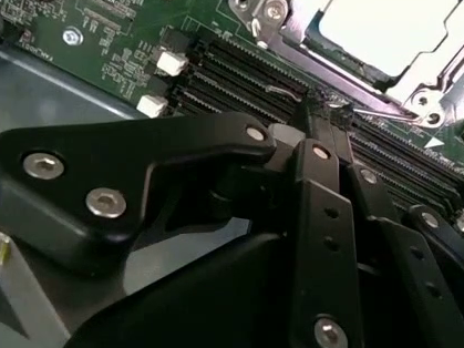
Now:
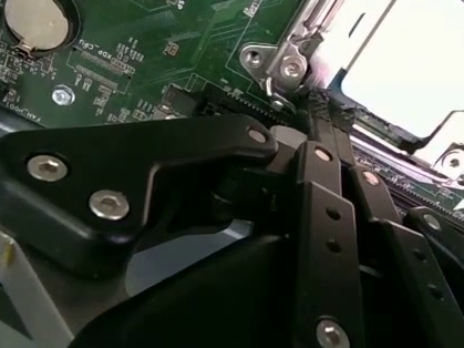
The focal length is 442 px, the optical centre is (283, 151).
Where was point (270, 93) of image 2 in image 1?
[256, 34]
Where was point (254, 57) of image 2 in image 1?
[241, 1]
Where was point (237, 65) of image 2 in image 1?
[226, 9]
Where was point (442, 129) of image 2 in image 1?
[411, 68]
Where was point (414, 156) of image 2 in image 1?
[387, 95]
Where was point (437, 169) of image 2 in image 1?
[408, 107]
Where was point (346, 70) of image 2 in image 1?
[323, 12]
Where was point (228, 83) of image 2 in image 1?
[219, 26]
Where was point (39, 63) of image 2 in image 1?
[51, 6]
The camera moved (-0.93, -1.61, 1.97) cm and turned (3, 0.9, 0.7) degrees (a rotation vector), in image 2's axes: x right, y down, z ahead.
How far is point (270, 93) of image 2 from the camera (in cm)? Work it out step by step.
Same point in image 1: (256, 34)
Lens distortion: small
With the camera's turn undone = (256, 34) rotated by (-3, -0.9, -0.7) degrees = (248, 59)
Parallax in y = 59 − 93 = -34 px
Pixels from centre = 59 − 151 = -92 px
Depth = (focal length × move down − pixels from centre × move ahead) ÷ parallax = (442 × (-1.61) − (-92) × 1.97) ÷ (-34) = (-711.62 − (-181.24)) ÷ (-34) = -530.38 ÷ (-34) = 15.6 cm
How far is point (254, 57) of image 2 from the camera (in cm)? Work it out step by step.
Same point in image 1: (241, 1)
Lens distortion: small
With the camera's turn undone = (241, 1) rotated by (-3, -0.9, -0.7) degrees = (233, 27)
Parallax in y = 27 − 57 = -30 px
Pixels from centre = 27 − 151 = -124 px
Depth = (focal length × move down − pixels from centre × move ahead) ÷ parallax = (442 × (-1.61) − (-124) × 1.97) ÷ (-30) = (-711.62 − (-244.28)) ÷ (-30) = -467.34 ÷ (-30) = 15.6 cm
